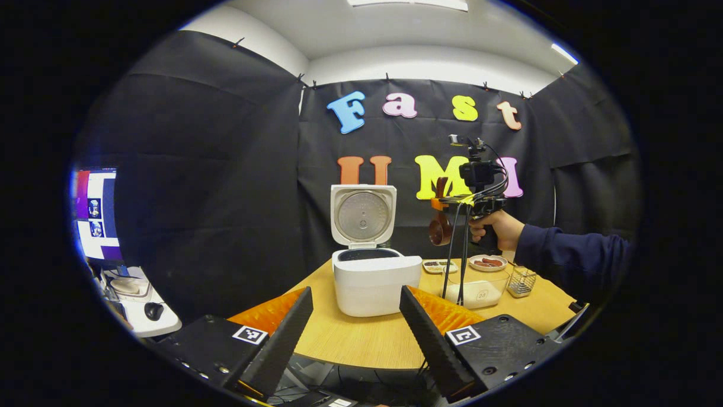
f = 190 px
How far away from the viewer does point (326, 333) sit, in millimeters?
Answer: About 339 millimeters from the camera.
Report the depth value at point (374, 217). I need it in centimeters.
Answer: About 66.4 centimeters from the camera.
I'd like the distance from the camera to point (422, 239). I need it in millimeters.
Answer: I'd estimate 1000 millimeters.
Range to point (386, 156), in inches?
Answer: Roughly 41.6 inches.
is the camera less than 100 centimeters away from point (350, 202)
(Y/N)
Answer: Y
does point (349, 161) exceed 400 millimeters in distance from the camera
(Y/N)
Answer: Y
